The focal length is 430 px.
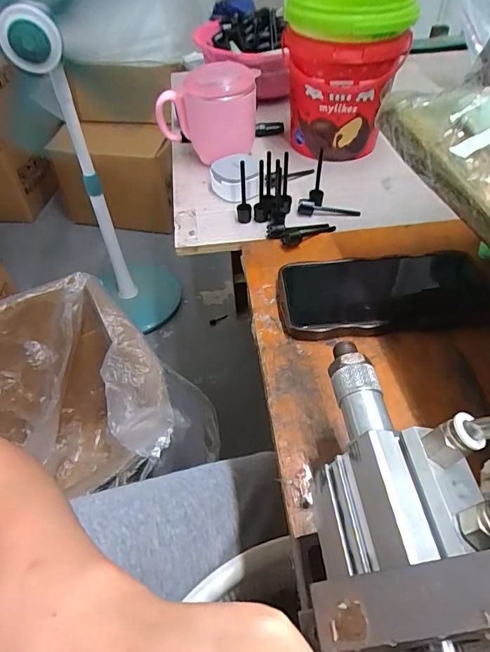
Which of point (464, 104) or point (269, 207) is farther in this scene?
point (269, 207)

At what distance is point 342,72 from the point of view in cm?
44.6

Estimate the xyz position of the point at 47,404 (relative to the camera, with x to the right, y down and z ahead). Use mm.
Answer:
(-397, 157, 873)

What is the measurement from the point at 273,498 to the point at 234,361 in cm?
76.5

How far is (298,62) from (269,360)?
340mm

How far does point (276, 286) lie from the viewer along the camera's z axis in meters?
0.373

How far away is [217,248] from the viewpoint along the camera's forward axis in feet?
1.405

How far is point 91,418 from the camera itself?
3.210 feet

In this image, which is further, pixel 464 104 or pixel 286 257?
pixel 286 257

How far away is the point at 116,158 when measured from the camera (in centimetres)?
138.6

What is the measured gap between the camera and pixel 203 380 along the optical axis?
117.7 cm

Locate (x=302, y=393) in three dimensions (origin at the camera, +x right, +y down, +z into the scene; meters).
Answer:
(0.041, 0.048, 0.305)

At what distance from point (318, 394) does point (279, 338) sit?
0.188ft

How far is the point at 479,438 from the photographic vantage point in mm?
163

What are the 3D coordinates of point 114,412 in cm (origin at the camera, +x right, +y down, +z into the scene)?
(-20.5, 13.6, 68.3)

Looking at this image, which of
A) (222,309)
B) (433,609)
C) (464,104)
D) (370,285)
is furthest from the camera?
(222,309)

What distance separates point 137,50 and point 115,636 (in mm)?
1619

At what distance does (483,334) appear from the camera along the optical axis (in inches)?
13.14

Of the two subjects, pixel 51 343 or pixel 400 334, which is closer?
pixel 400 334

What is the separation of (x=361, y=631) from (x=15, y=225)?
6.026ft

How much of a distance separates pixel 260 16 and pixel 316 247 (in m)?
0.391

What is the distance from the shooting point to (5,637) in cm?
14.4

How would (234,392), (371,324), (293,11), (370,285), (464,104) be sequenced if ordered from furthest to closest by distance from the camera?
1. (234,392)
2. (293,11)
3. (370,285)
4. (371,324)
5. (464,104)
